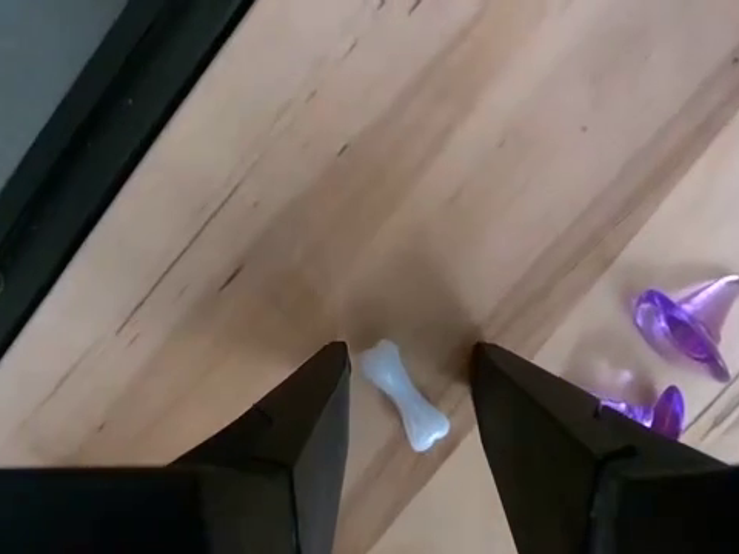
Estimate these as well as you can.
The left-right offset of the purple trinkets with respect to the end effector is 2.2 in right.
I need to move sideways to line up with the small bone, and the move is 0.1 in left.
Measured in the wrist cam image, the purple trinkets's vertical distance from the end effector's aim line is 0.4 in up.
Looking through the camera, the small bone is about 4.3 in away.
